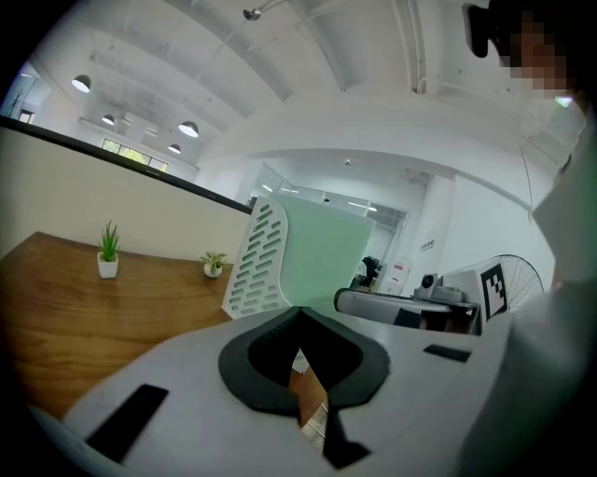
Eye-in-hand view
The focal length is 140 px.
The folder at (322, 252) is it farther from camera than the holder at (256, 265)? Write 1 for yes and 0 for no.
0
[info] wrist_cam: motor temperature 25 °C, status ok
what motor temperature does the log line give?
the log gives a motor temperature of 25 °c.
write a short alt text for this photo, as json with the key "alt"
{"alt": "fisheye view over a gripper of an office desk with two small potted plants and a pale green and white slotted file holder"}
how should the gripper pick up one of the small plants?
grip it gently by the pot rather than the leaves, and keep it upright.
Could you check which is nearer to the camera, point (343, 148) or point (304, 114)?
Comparing point (343, 148) and point (304, 114), the smaller distance from the camera belongs to point (343, 148).
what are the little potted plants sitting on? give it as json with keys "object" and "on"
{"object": "potted plants", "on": "wooden desk"}
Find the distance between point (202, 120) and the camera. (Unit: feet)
The distance between the lens and point (202, 120) is 10.0 ft.
